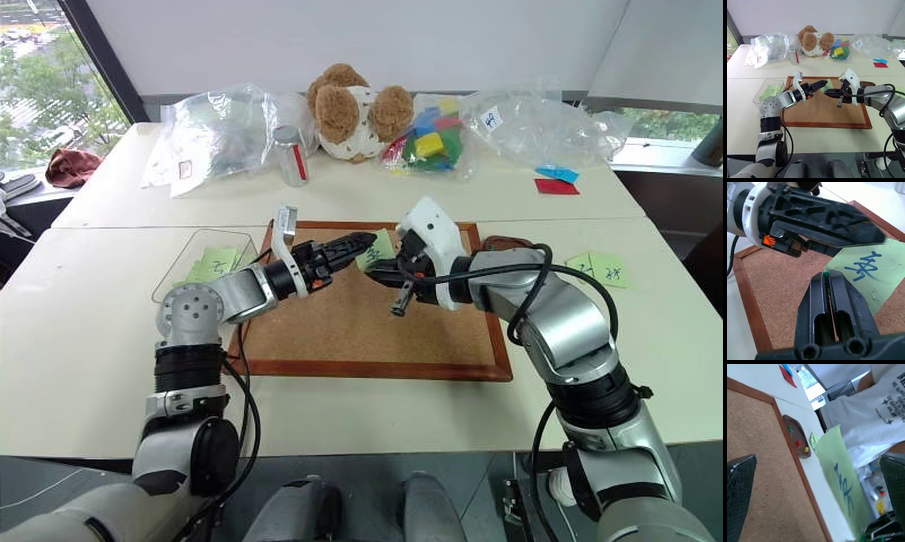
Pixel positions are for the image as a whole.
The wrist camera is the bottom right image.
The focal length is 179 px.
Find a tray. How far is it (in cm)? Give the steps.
Pixel: (796, 436)
Opposite edges: (790, 416), (806, 458)
Size in the image = √((806 − 790)² + (458 − 416)²) = 45 px
Actual size ≈ 9.5 cm
Depth = focal length × actual size ÷ size in the image = 179 × 9.5 ÷ 45 = 37.8 cm
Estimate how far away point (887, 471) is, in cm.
9.5
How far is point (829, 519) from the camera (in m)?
0.34
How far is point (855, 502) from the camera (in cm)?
14.5
